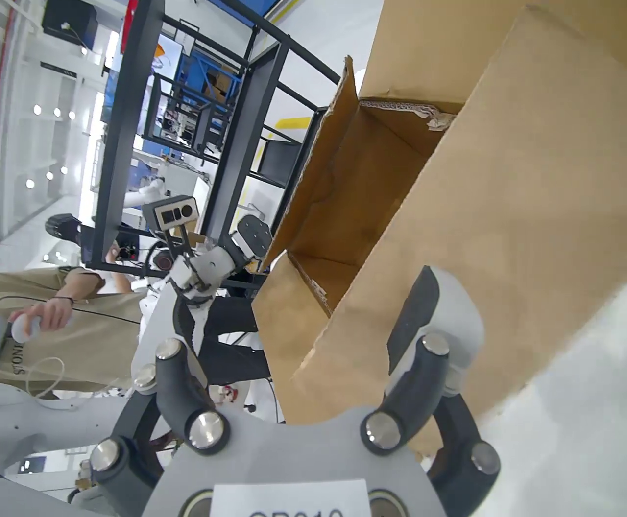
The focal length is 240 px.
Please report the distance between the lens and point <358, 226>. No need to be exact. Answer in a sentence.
The depth is 41 centimeters.
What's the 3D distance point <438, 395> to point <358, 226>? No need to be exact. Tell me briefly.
Estimated: 36 centimeters.
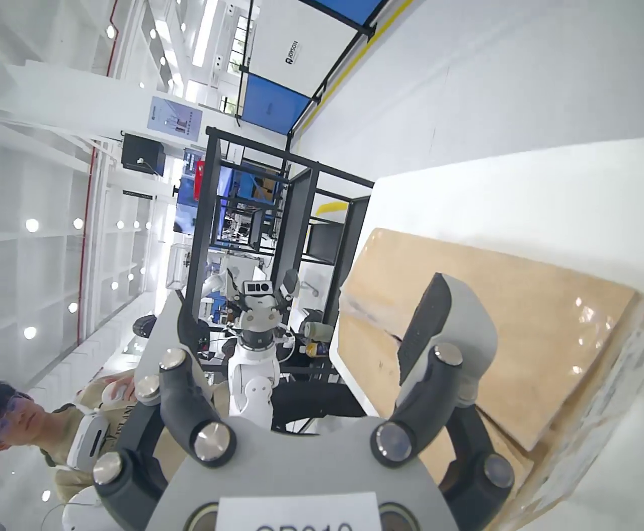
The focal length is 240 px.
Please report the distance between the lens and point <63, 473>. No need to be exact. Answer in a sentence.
The depth is 57 centimeters.
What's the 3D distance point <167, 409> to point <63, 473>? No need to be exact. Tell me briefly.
Estimated: 95 centimeters.
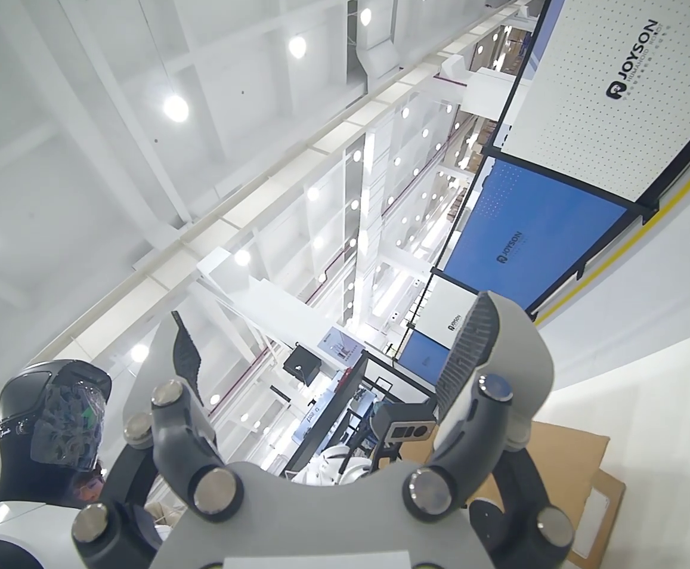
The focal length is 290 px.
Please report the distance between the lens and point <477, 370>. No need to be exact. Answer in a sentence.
The depth is 8 centimeters.
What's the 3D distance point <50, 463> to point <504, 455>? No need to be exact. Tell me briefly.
Estimated: 63 centimeters.
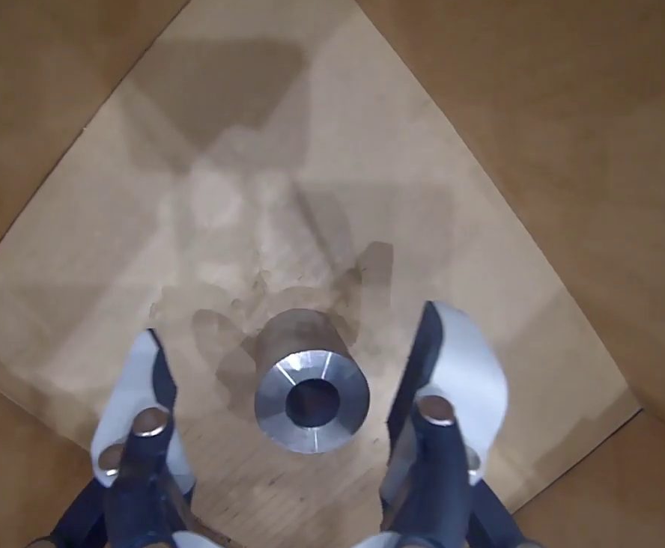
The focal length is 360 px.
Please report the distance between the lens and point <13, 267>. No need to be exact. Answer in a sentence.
The depth is 15 centimeters.
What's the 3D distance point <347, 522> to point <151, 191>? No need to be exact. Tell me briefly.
Estimated: 19 centimeters.
